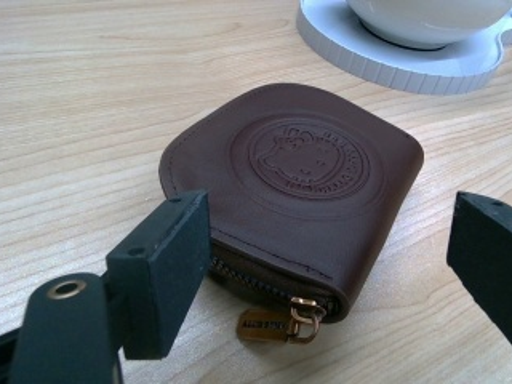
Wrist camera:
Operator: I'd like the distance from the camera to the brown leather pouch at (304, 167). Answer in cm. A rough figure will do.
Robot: 14
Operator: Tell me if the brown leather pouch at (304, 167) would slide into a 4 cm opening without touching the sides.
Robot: no
